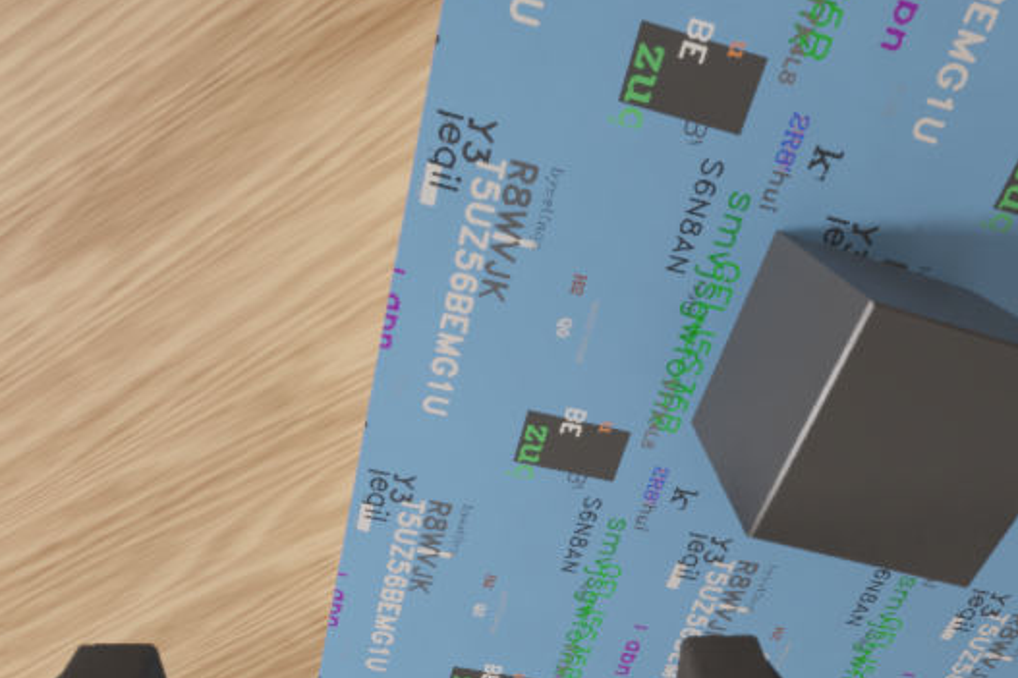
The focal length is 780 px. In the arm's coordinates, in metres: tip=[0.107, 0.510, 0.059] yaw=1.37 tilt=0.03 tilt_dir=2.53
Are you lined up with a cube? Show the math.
Cube: at (885, 412)
Where the gripper would land: (448, 425)
Gap right in the image ≈ 0.062 m
Gap up in the image ≈ 0.021 m
Image right, in the arm's axes = (cos(yaw), sin(yaw)) = (cos(1.37), sin(1.37)) = (0.199, 0.980)
Image up, in the arm's axes = (-sin(yaw), cos(yaw)) = (-0.980, 0.199)
Move = gap right × image right + gap up × image up = 0.062 × (0.199, 0.980) + 0.021 × (-0.980, 0.199) = (-0.008, 0.065) m
New position = tip + move = (0.107, 0.510) + (-0.008, 0.065) = (0.099, 0.575) m
Length of the move = √((-0.008)² + 0.065²) = 0.065 m
Lined up (within 0.02 m)? 0.065 ≥ 0.02, so no
